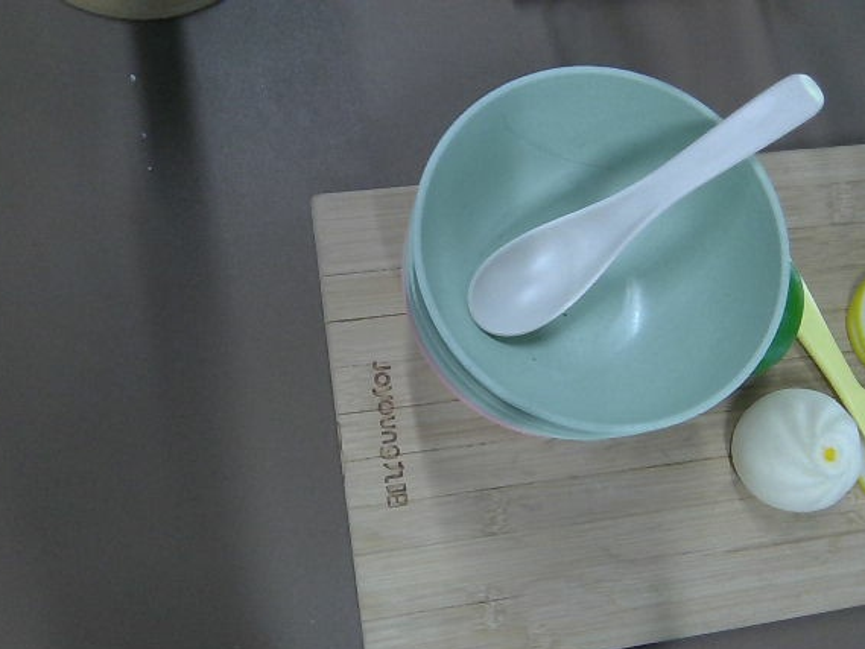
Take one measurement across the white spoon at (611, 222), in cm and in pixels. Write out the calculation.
Real size ≈ 14.8 cm
Edges: (476, 319), (811, 80)
Apparent size = √((811 − 476)² + (319 − 80)²) = 412 px
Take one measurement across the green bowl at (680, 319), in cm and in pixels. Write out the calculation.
Real size ≈ 13.3 cm
Edges: (540, 73), (658, 428)
Apparent size = √((658 − 540)² + (428 − 73)²) = 374 px
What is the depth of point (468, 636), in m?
0.337
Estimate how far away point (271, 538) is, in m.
0.338
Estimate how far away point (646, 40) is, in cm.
38.2
